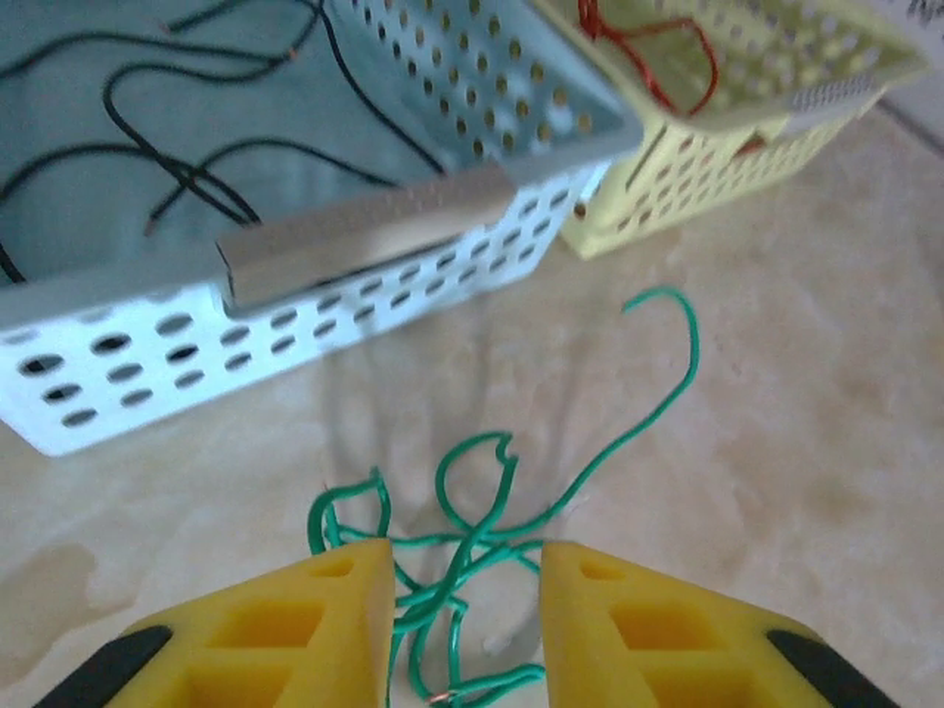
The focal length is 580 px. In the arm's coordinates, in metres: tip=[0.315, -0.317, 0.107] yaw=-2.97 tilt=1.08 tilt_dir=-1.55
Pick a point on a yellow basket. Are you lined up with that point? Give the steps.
Yellow basket: at (804, 67)
Where the gripper would land if it went straight down: (378, 650)
Error right in the image ≈ 0.210 m
Error up in the image ≈ 0.306 m
Image right, in the arm's axes = (cos(yaw), sin(yaw)) = (cos(-2.97), sin(-2.97)) = (-0.985, -0.171)
Image up, in the arm's axes = (-sin(yaw), cos(yaw)) = (0.171, -0.985)
Move = error right · image right + error up · image up = 0.210 · (-0.985, -0.171) + 0.306 · (0.171, -0.985) = (-0.155, -0.337) m
Target = tip + move = (0.315, -0.317) + (-0.155, -0.337) = (0.160, -0.654) m
Length of the move = √((-0.155)² + (-0.337)²) = 0.371 m
Lined up (within 0.02 m)? 0.371 ≥ 0.02, so no
